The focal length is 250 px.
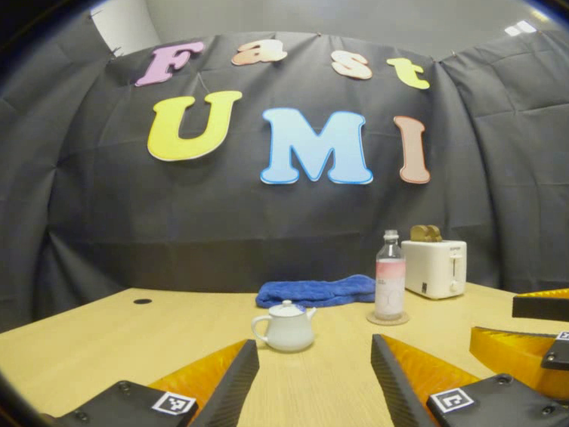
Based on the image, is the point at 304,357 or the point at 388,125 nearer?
the point at 304,357

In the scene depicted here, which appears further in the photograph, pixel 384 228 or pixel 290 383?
pixel 384 228

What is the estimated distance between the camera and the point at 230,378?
0.085 m

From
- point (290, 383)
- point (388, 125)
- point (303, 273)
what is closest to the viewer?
point (290, 383)

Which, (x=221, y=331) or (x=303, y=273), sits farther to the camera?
(x=303, y=273)

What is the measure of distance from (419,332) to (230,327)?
38.3 cm

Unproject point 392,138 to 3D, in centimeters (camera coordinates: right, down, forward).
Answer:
(40.6, -34.2, 82.9)

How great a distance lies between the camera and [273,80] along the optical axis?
85.6 cm

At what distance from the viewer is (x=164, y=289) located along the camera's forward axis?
73.8 cm

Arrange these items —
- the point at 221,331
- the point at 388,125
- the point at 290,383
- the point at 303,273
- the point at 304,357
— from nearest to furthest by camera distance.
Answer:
the point at 290,383 → the point at 304,357 → the point at 221,331 → the point at 303,273 → the point at 388,125

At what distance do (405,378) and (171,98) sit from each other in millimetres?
1115

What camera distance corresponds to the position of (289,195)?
78.4 centimetres

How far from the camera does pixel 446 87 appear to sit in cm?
84.4

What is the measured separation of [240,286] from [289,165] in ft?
1.581

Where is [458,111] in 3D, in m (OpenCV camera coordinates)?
(0.774, -0.575, 0.812)

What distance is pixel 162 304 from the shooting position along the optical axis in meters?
0.583

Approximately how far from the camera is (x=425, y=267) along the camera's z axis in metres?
0.556

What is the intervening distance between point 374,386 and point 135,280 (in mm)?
846

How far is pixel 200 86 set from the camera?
2.772 feet

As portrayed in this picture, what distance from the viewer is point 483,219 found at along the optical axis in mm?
713

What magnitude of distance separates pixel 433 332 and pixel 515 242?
24.26 inches

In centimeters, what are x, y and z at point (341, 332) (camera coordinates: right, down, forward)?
(10.7, 26.0, 40.2)

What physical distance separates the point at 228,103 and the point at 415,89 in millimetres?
831
